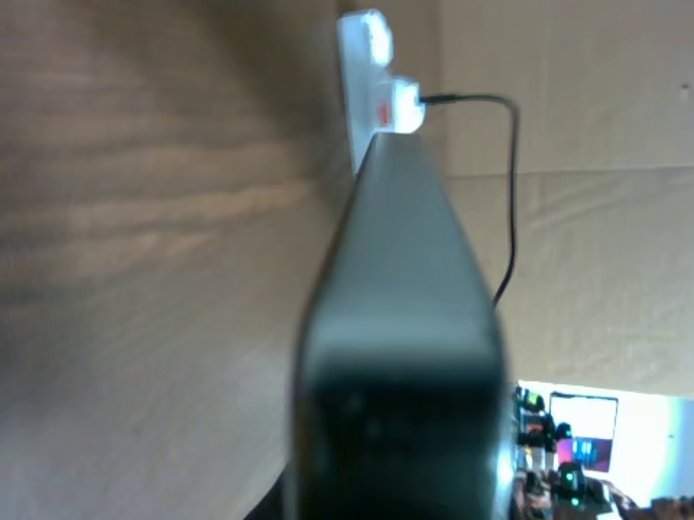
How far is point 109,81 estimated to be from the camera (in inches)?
8.01

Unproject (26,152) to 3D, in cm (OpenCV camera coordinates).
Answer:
(-11.4, -3.8, 17.4)

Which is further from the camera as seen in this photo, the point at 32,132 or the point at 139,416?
the point at 139,416

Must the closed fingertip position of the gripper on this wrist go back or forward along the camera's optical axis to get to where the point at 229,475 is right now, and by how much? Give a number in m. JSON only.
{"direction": "back", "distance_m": 0.030}

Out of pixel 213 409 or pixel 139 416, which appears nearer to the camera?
pixel 139 416

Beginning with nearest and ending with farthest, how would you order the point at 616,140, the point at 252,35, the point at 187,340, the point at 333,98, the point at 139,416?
the point at 139,416
the point at 187,340
the point at 252,35
the point at 333,98
the point at 616,140

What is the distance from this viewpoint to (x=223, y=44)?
0.884ft

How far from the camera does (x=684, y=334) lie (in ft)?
2.436

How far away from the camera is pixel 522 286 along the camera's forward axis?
839mm

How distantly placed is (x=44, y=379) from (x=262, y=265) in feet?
0.482

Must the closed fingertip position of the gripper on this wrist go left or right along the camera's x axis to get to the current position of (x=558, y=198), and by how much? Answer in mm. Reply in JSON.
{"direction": "right", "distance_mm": 353}

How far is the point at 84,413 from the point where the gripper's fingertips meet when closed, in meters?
0.153

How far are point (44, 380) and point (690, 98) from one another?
2.702ft

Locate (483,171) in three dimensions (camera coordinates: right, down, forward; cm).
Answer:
(24.1, -15.7, 81.3)

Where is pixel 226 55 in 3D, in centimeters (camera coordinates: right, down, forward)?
(-6.8, -11.7, 27.2)

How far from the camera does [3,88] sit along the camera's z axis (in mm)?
167

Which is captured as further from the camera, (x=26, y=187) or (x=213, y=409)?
(x=213, y=409)

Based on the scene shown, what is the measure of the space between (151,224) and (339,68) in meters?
0.254

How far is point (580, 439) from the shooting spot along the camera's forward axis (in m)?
2.549

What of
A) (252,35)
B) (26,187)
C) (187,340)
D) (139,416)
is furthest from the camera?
(252,35)

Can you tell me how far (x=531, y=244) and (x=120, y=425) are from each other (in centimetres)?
74.2

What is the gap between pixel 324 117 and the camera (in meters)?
0.386

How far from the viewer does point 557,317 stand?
828mm

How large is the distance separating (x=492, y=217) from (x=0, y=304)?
76.7 cm

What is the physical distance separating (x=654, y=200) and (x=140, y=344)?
0.769 metres

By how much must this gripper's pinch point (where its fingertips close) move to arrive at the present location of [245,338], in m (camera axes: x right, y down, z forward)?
(-0.068, 0.015, 0.199)

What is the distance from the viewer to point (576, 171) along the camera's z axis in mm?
746
